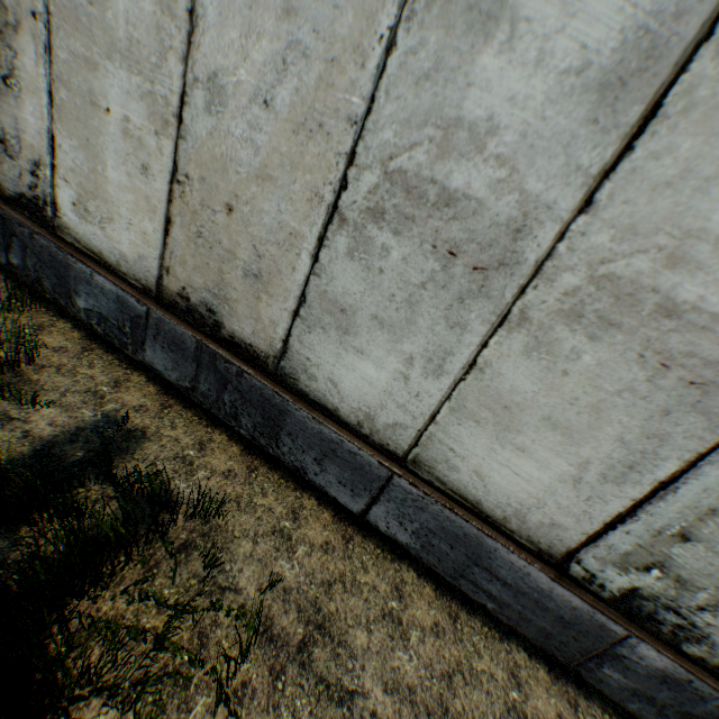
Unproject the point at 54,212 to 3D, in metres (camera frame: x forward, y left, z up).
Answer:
(3.14, 2.67, 1.28)

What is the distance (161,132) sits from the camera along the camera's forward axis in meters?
2.44

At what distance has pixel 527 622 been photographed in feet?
8.75

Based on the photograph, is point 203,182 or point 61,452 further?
point 61,452

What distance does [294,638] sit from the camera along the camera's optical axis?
2277mm

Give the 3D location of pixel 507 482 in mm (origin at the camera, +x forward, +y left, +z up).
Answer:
(2365, -972, -809)

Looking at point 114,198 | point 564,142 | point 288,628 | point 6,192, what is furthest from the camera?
point 6,192

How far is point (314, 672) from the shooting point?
218 cm

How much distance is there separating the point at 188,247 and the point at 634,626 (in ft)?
13.3

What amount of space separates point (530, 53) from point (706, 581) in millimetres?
2967

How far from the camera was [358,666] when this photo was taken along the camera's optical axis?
2295mm

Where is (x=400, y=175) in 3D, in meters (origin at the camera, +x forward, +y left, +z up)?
(1.96, -0.22, 1.00)

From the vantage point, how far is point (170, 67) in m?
2.25

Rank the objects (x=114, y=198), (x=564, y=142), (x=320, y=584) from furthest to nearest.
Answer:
(x=114, y=198) > (x=320, y=584) > (x=564, y=142)

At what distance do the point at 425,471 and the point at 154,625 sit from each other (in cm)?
187

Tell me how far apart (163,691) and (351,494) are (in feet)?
5.06

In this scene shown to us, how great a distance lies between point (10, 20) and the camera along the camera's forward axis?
8.52 feet

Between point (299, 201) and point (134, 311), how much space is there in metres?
1.92

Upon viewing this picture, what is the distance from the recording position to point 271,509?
290cm

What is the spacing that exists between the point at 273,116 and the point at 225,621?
305cm

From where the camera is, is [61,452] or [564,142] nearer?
[564,142]

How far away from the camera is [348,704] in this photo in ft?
6.97

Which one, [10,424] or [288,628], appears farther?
[10,424]
